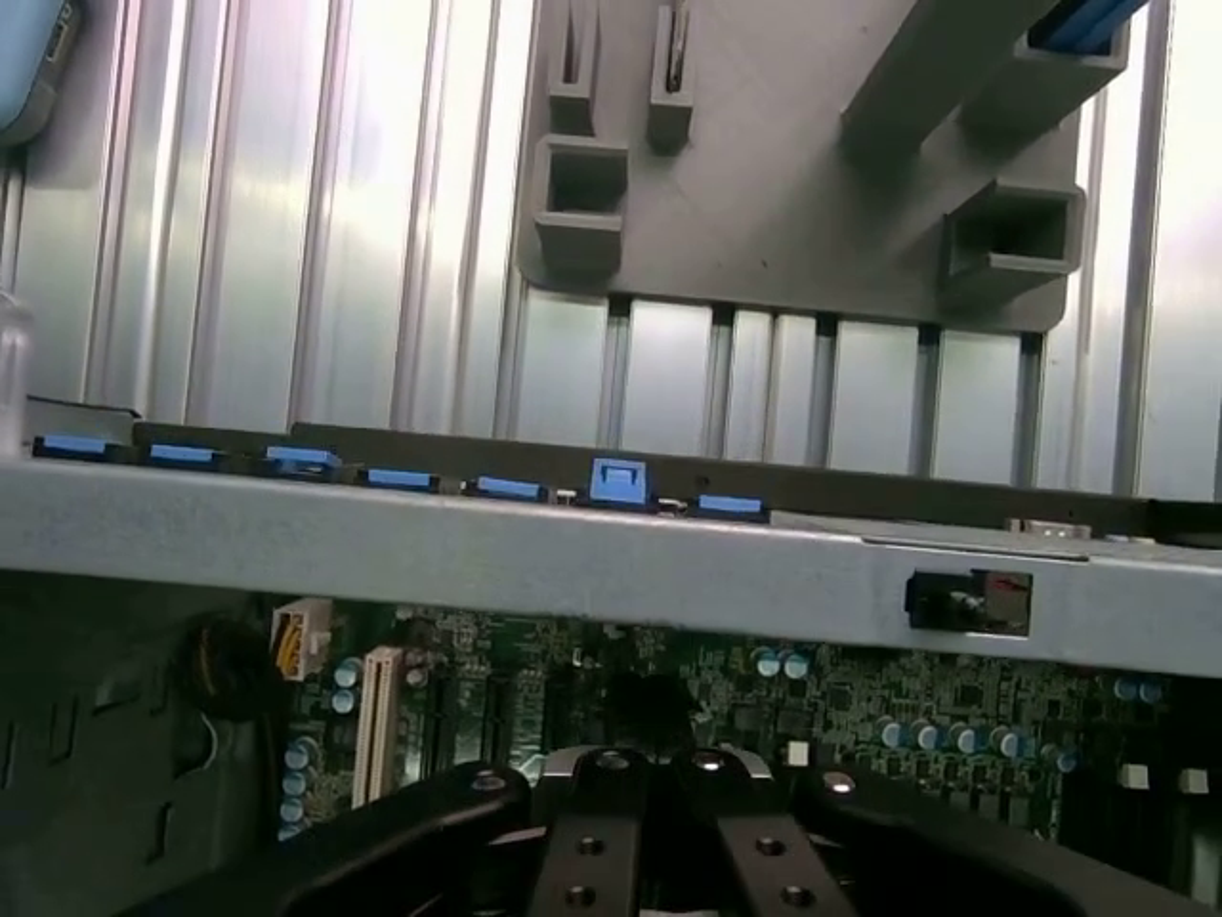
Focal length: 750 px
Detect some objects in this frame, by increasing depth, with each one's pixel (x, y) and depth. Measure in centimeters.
gray plastic tool holder: [1035, 90], 25.8 cm
green circuit board: [988, 736], 26.2 cm
gray plastic tool holder: [1007, 241], 26.8 cm
gray plastic tool holder: [802, 155], 28.3 cm

